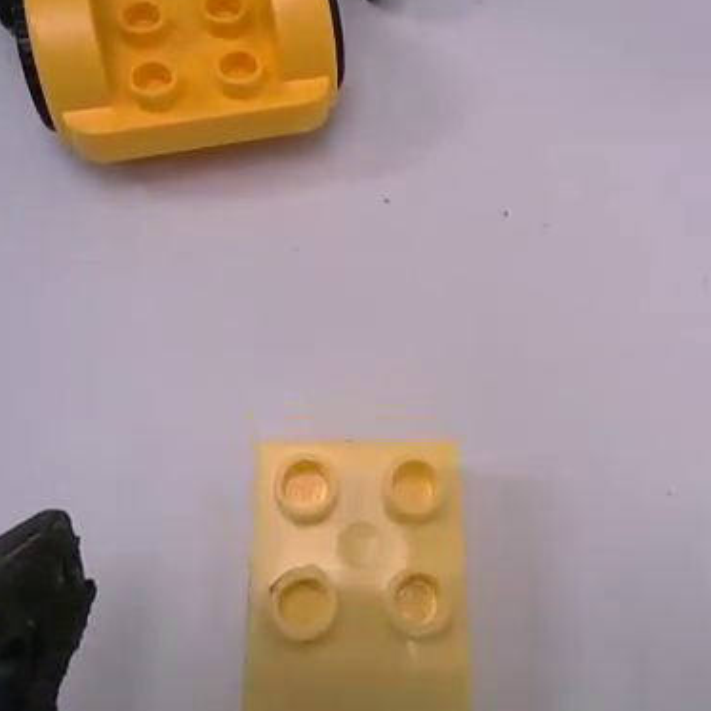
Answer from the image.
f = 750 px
What's the left-right, up-down, front-back correction to get the jaws on the paler yellow block near (357, 639)? -> 0.008 metres to the left, 0.017 metres down, 0.000 metres back
